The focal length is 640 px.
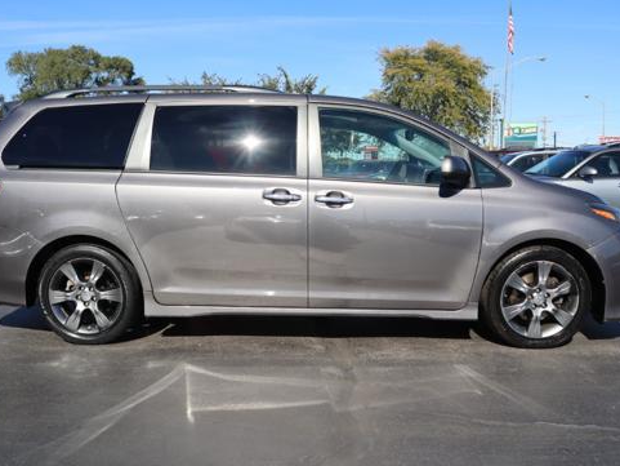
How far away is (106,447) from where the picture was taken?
3280 millimetres

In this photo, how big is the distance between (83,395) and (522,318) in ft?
10.5

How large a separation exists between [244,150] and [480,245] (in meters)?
1.89

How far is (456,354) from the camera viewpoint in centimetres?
481

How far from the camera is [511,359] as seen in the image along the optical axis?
4714 mm

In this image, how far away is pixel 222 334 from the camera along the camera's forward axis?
17.2 feet

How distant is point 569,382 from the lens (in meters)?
4.27

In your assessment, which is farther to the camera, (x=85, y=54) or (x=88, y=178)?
(x=85, y=54)

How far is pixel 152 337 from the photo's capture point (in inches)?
204

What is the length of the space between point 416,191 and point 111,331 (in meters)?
2.55

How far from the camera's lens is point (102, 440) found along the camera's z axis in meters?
3.36

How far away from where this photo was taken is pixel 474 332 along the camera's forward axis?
17.7 feet

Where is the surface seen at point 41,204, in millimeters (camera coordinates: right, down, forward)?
(-2025, -214, 4819)

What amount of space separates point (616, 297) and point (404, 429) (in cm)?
231

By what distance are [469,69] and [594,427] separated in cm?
4870

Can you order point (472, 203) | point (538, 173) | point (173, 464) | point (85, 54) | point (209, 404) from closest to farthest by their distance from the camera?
point (173, 464), point (209, 404), point (472, 203), point (538, 173), point (85, 54)

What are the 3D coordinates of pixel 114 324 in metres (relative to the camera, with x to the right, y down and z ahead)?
(-1.50, 0.70, 4.89)

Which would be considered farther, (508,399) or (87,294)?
(87,294)

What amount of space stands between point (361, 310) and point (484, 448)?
1673 millimetres

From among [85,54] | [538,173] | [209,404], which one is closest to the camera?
[209,404]

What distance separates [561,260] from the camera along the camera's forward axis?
15.9ft

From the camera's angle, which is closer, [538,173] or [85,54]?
[538,173]

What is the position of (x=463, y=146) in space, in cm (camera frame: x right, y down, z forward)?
(117, -66, 496)
